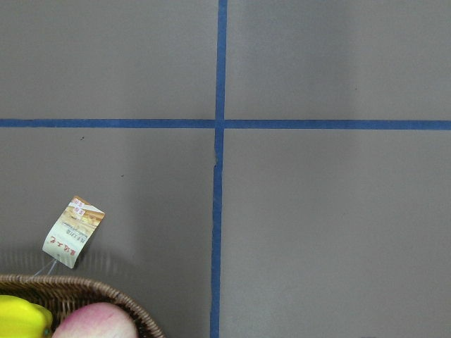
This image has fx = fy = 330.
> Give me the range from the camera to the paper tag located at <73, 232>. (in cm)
Around 36.4 cm.
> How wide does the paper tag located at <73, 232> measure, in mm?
Around 44 mm.
